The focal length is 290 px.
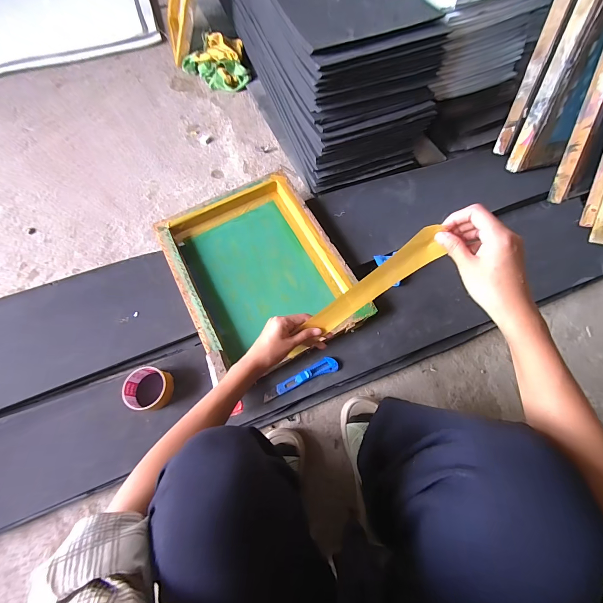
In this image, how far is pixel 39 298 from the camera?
703mm

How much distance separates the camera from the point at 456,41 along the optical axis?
0.727 m

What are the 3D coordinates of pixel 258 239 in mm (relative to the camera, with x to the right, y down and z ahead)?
(-106, -154, 731)

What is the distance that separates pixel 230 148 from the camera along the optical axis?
97.8 centimetres

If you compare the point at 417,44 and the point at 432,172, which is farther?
the point at 432,172

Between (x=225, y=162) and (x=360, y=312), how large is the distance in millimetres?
687

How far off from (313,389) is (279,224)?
1.350 feet

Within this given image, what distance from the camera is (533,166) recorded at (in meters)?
0.808

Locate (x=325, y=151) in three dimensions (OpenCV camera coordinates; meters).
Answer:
(0.057, -0.350, 0.687)

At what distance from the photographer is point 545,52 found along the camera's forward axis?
0.685 meters

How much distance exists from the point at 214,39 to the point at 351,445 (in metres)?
1.422

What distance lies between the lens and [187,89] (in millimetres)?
1133

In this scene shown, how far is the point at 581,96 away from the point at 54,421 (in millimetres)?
1387

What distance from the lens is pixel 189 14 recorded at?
1.032 metres

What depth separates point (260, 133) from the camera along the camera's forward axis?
1.004m

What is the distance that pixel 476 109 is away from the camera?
873 millimetres

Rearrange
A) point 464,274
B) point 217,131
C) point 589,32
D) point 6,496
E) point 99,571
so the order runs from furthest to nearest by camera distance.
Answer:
point 217,131
point 589,32
point 6,496
point 464,274
point 99,571

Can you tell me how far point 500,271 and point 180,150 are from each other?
103.9 centimetres

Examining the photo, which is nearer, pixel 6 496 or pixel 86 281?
pixel 6 496

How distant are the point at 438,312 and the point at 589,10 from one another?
0.687m

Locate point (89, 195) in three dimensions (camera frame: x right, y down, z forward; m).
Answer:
(-0.655, -0.328, 0.913)

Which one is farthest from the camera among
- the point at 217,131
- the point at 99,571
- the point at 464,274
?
the point at 217,131

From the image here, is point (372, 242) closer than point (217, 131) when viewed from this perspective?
Yes
